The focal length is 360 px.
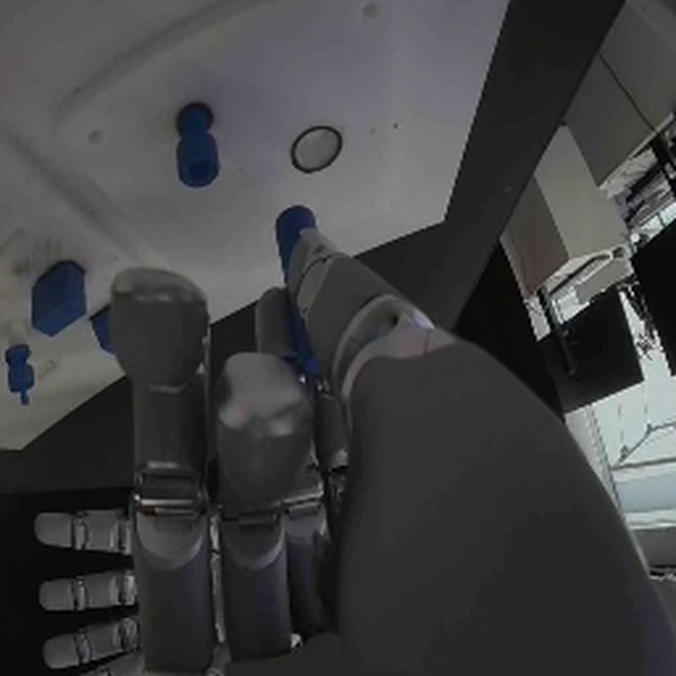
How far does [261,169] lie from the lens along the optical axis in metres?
0.145

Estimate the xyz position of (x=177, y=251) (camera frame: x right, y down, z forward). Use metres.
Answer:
(-0.077, -0.035, 0.164)

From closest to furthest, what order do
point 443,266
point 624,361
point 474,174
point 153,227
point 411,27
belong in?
point 411,27 < point 153,227 < point 474,174 < point 443,266 < point 624,361

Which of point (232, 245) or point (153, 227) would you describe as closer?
point (153, 227)

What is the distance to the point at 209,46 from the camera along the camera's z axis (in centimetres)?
9.3

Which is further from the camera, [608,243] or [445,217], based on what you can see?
[608,243]

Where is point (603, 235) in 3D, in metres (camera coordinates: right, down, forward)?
(1.132, -0.410, 1.260)

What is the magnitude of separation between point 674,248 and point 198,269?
124.4 cm

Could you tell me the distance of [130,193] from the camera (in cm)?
12.4

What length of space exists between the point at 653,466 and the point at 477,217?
4.144 m

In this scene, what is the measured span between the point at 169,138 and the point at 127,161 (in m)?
0.017

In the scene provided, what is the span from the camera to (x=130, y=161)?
0.373ft

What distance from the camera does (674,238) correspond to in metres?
0.759

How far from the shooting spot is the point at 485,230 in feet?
0.972

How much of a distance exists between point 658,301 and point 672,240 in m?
0.165

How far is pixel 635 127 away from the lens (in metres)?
0.679

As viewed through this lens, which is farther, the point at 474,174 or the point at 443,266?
the point at 443,266

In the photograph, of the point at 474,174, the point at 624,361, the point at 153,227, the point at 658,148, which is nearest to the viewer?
the point at 153,227

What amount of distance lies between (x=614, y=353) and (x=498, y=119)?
1469mm

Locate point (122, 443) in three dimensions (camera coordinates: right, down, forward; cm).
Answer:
(-24.2, 8.3, 35.4)

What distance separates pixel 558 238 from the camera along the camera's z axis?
1.230 meters

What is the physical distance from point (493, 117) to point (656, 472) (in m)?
4.261

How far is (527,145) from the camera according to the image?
205 mm
